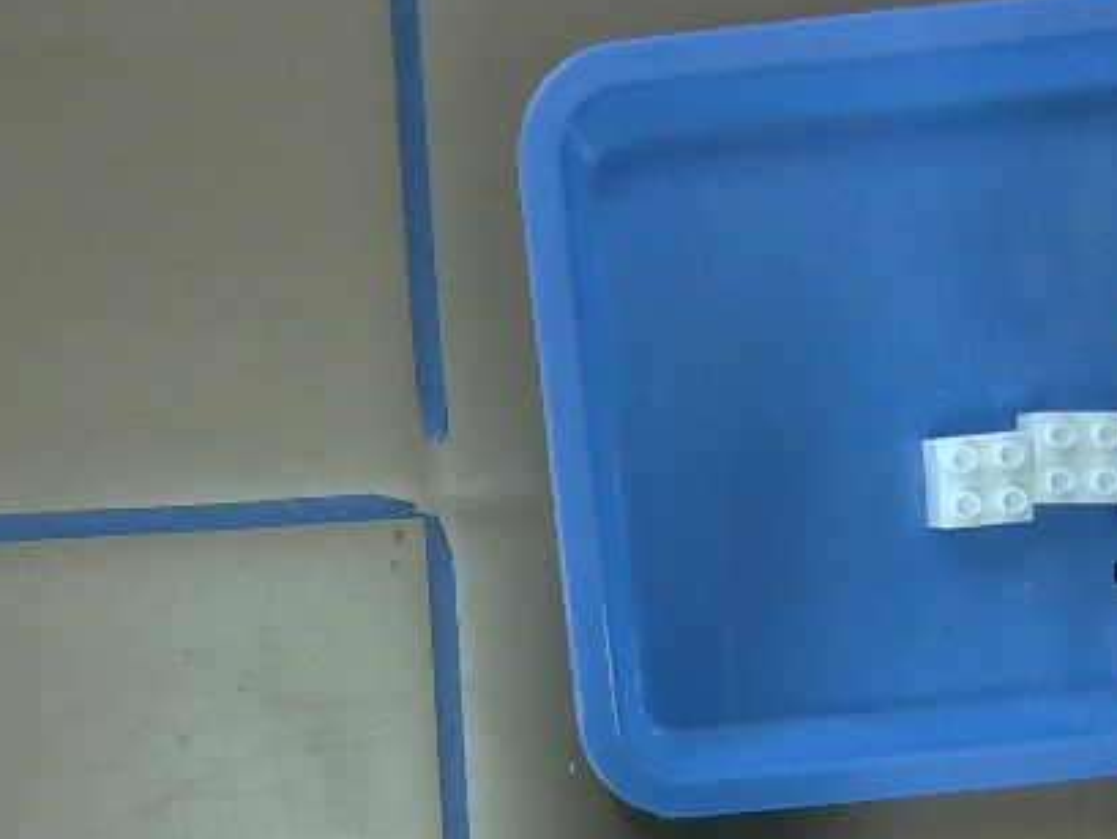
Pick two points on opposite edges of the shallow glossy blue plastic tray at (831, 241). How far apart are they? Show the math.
True size ≈ 26.5 cm
Opposite edges: (942, 5), (1023, 780)
Size in the image = √((1023 - 942)² + (780 - 5)²) = 779 px
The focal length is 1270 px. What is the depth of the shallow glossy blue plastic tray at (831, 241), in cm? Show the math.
Distance from the camera = focal length × true size / size in the image = 1270 × 26.5 / 779 = 43.2 cm
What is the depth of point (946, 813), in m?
0.476
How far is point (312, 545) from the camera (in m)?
0.472
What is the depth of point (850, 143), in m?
0.454
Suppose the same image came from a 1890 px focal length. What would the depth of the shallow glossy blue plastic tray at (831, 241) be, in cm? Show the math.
Distance from the camera = focal length × true size / size in the image = 1890 × 26.5 / 779 = 64.3 cm
